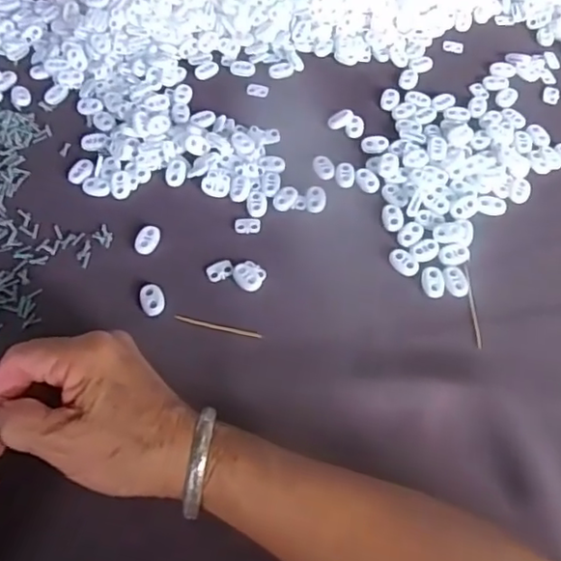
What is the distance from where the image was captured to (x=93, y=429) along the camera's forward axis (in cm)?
31.1

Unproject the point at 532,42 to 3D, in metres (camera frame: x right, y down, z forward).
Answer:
(0.242, -0.229, 0.542)

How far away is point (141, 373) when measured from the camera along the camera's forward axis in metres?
0.333

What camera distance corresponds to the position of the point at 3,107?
497mm

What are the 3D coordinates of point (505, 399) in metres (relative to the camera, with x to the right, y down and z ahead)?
(0.140, 0.071, 0.388)

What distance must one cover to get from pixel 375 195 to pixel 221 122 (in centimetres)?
14.4

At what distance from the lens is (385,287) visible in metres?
0.425

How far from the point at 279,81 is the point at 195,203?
0.150 m

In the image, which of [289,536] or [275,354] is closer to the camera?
[289,536]

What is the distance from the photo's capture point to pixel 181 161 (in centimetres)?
46.8

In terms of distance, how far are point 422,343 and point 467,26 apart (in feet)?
1.092

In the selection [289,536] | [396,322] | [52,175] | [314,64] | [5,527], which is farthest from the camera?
[314,64]

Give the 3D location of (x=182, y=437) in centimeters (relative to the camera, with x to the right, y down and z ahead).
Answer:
(-5.0, 7.7, 32.1)

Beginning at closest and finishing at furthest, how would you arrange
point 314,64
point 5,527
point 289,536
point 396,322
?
point 289,536 → point 5,527 → point 396,322 → point 314,64

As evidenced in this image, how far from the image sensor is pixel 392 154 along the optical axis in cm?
46.8

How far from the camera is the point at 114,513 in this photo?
36.6 cm

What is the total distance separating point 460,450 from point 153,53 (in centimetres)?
40.1

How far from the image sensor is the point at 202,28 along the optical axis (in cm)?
52.7

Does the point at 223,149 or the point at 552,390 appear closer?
the point at 552,390

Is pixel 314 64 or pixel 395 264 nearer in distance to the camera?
pixel 395 264

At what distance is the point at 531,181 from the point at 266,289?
227 mm

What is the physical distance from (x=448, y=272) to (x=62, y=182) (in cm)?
30.1

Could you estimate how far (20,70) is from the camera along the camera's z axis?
521mm
